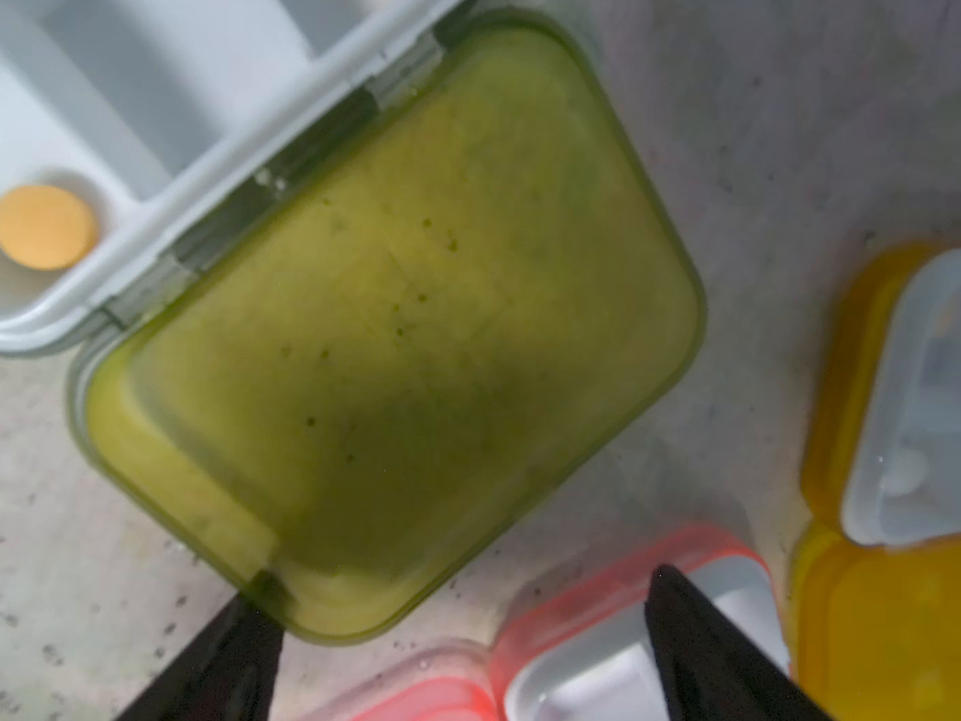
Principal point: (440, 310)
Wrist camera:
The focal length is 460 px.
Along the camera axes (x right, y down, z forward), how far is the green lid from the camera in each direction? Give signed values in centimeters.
[-1.1, 0.3, 8.8]
